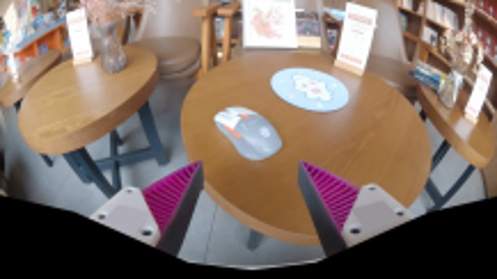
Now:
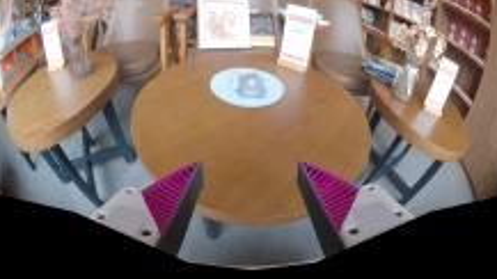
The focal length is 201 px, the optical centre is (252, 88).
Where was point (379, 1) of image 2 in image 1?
[411, 5]
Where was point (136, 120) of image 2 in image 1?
[188, 123]
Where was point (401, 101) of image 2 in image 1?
[448, 108]
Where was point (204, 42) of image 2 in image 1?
[250, 40]
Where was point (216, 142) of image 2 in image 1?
[291, 152]
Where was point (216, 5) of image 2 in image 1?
[261, 2]
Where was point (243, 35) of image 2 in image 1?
[290, 34]
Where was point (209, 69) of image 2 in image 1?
[265, 68]
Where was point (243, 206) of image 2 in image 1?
hidden
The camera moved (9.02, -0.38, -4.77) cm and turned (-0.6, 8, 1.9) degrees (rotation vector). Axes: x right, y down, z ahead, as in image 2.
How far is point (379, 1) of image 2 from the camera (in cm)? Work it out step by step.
Same point in image 1: (411, 5)
Lens distortion: too large to triangulate
Depth by eye ≈ 237.9 cm
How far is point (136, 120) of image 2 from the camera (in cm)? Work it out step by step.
Same point in image 1: (188, 123)
Lens distortion: too large to triangulate
Depth by eye ≈ 38.2 cm
